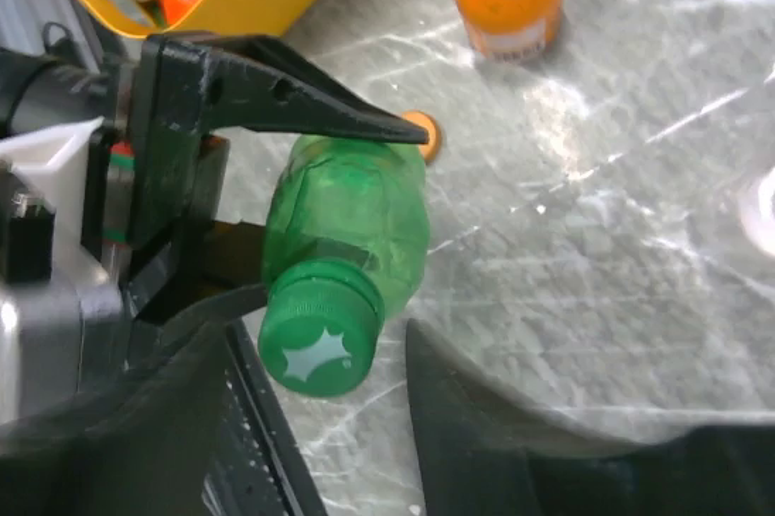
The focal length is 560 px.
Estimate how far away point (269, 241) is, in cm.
18.0
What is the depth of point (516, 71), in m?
0.391
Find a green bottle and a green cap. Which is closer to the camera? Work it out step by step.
Green bottle: at (345, 224), depth: about 16.5 cm
Green cap: at (324, 320), depth: about 13.1 cm
Comparison: 13.1 < 16.5
Answer: green cap
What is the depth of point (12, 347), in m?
0.105
